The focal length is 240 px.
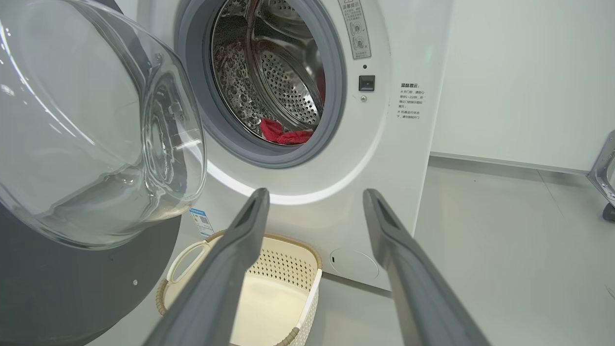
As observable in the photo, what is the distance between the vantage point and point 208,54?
1.507 ft

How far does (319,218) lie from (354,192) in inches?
4.00

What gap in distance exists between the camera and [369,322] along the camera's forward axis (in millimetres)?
474

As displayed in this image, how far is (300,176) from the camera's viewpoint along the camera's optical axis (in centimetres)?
45.0

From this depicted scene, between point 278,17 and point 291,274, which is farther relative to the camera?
point 278,17

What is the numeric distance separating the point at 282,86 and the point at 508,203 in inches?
31.19

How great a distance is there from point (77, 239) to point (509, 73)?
3.262ft

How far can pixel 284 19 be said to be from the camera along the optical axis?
2.083ft

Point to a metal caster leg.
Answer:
(607,193)

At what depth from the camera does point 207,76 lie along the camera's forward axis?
471 mm

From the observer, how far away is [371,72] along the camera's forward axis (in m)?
0.309

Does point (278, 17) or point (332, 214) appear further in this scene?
point (278, 17)

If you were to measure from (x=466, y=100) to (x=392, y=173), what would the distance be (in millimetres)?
611

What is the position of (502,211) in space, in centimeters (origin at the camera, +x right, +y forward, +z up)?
(58.3, 70.8, -11.7)

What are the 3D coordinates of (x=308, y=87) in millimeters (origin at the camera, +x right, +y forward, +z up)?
(2, 729, 260)

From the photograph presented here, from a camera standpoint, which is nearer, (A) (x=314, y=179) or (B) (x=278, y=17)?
(A) (x=314, y=179)

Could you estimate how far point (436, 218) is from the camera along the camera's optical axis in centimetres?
71.2

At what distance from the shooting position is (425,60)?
0.870 ft
